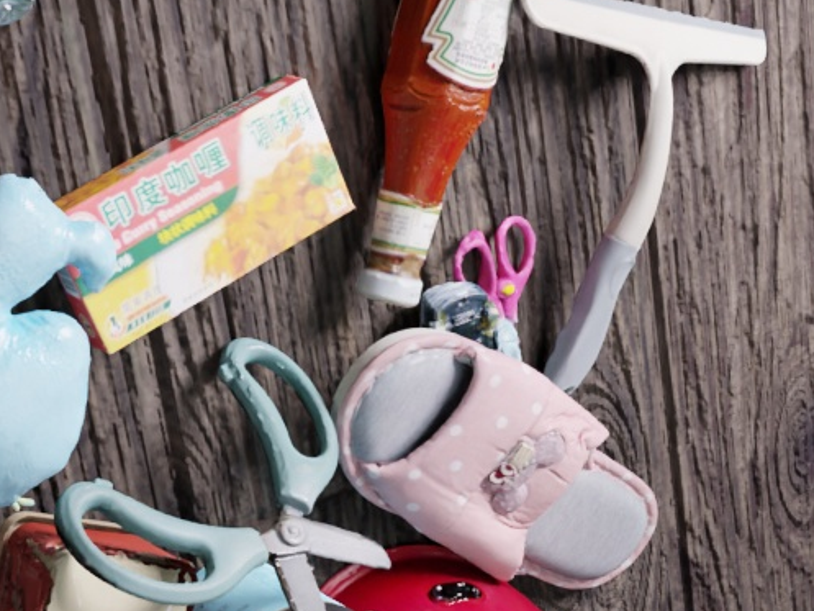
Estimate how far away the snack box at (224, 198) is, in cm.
75.9
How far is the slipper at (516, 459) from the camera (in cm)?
84.3
